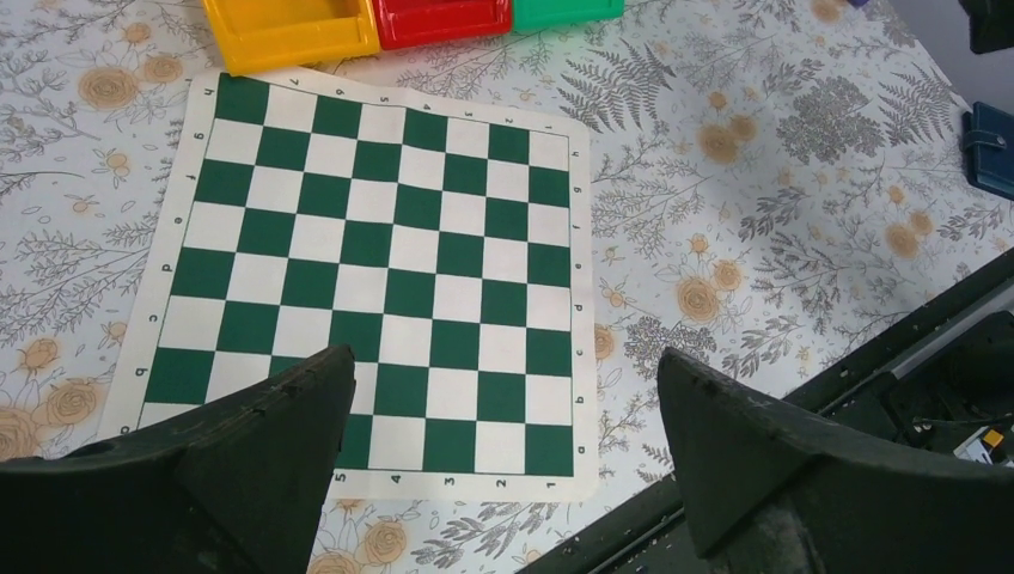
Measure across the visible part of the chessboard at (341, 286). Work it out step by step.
Physical size ≈ 33.3 cm
Opposite edges: (151, 251), (592, 334)
Size in the image = √((592 - 151)² + (334 - 251)²) = 449 px
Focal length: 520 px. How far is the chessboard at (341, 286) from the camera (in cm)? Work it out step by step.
Distance from the camera = focal length × physical size / size in the image = 520 × 33.3 / 449 = 38.6 cm
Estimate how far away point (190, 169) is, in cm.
38.7
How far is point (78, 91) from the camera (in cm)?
38.8
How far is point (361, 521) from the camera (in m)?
0.341
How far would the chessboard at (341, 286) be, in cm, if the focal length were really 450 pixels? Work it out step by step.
Distance from the camera = focal length × physical size / size in the image = 450 × 33.3 / 449 = 33.4 cm
